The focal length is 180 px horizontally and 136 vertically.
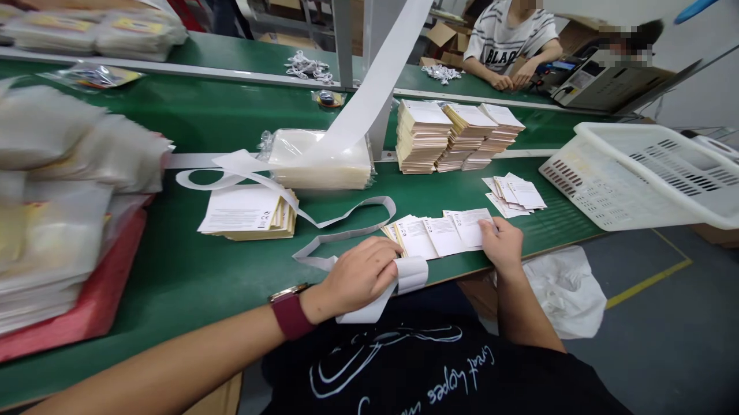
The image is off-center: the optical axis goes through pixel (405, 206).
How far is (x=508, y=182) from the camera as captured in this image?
18.23 inches

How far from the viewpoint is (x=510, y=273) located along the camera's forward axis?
28.8cm

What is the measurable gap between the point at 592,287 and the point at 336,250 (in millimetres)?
919

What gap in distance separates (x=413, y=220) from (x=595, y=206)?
45.8 cm

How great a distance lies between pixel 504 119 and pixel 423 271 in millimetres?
396

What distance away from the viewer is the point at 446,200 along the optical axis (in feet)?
1.306

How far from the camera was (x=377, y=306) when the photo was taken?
22.9 centimetres

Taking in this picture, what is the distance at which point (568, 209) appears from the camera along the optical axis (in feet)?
1.598

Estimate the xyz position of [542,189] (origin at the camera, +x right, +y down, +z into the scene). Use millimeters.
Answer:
(388, -64, 513)

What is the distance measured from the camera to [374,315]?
225 mm

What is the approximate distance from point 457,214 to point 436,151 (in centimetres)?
17.2

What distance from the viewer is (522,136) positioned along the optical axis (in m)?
1.168

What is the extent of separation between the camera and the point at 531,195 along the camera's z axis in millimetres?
449

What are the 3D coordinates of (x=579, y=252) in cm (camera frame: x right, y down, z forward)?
(64.4, 22.2, 67.3)

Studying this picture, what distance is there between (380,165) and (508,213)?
330mm

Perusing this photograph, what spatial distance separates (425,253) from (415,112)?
31.1cm

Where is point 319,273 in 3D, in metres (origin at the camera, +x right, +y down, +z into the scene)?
(-0.126, 0.128, 0.264)

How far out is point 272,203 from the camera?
0.827 feet
